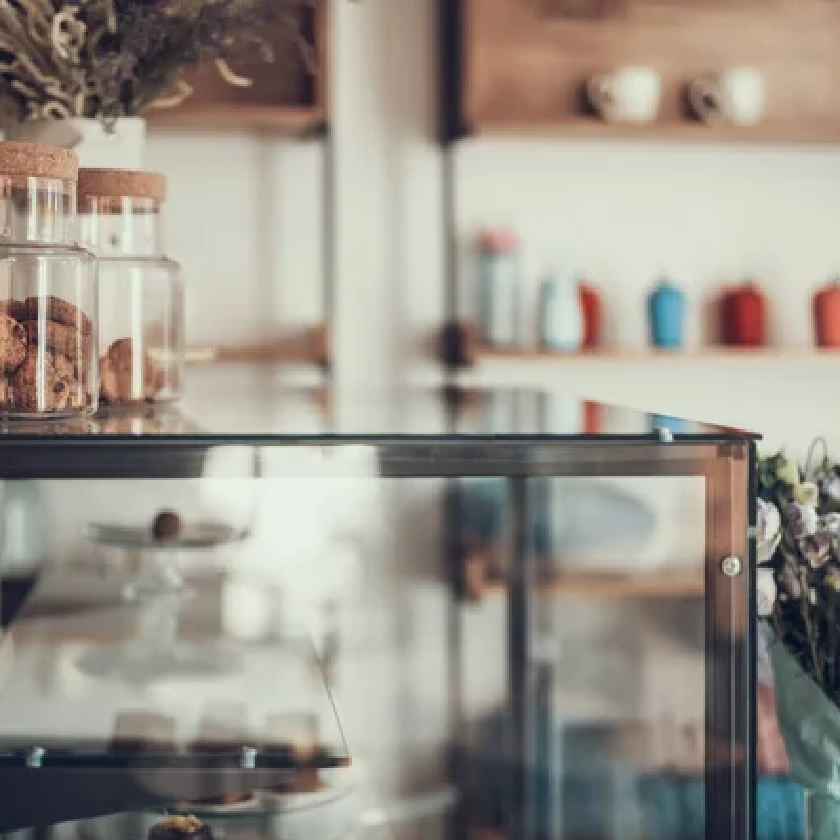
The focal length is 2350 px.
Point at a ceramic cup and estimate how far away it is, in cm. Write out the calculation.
Position in the image: (626, 95)
Edge pixels: (588, 93), (660, 95)
Span in pixels = sqrt((660 - 588)^2 + (95 - 93)^2) = 72 px
Real span ≈ 11.0 cm
Depth = focal length * real span / span in pixels = 2350 * 11.0 / 72 = 359.0 cm
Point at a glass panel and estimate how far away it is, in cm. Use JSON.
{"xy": [335, 424], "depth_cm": 173.7}
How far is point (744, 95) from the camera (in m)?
3.614
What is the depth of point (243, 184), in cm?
373.3
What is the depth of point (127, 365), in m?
1.988
